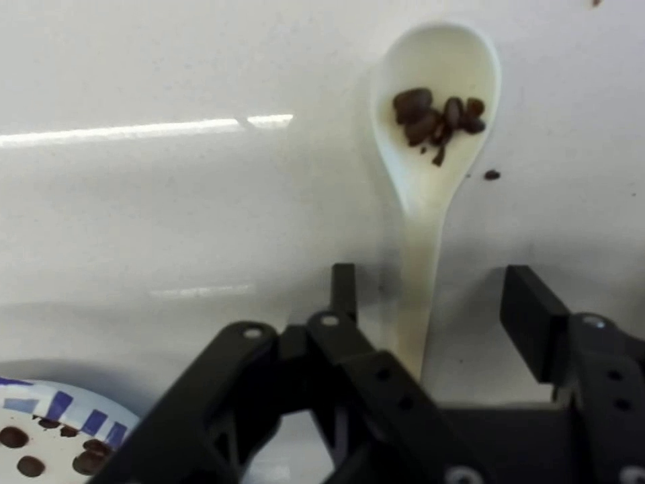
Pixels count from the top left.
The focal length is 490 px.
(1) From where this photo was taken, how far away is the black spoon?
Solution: I don't see the black spoon anywhere in the frame.
(2) In this picture, how far from the camera is the white spoon?
Solution: 13.8 cm
